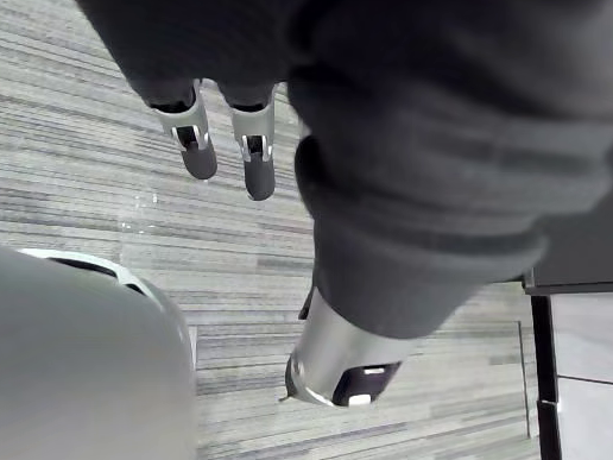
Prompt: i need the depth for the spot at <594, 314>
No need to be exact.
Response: Approximately 39 inches.

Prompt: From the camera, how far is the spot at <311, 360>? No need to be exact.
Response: Approximately 5 inches.

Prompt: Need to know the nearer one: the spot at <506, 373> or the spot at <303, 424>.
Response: The spot at <303, 424>.

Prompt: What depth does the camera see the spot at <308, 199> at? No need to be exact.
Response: Approximately 3 inches.

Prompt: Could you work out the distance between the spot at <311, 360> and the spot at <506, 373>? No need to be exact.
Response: Approximately 44 inches.

